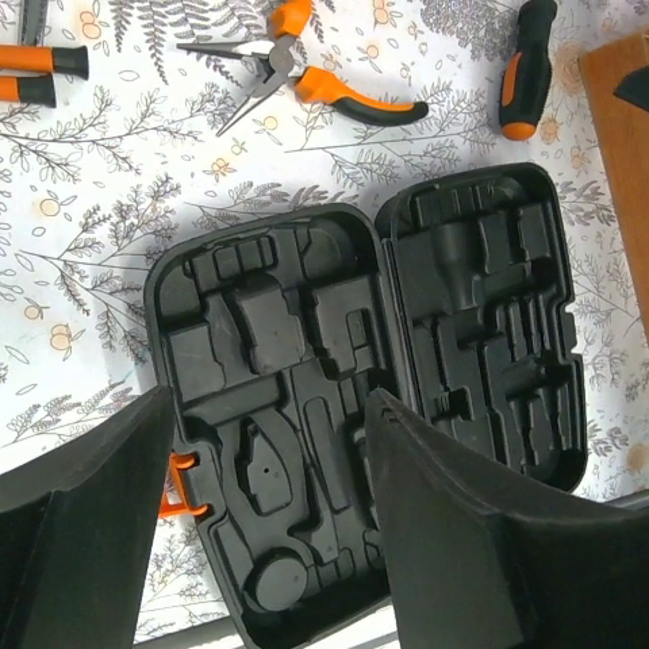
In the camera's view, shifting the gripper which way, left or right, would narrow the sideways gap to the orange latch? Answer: Left
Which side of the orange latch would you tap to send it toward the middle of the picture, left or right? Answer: Left
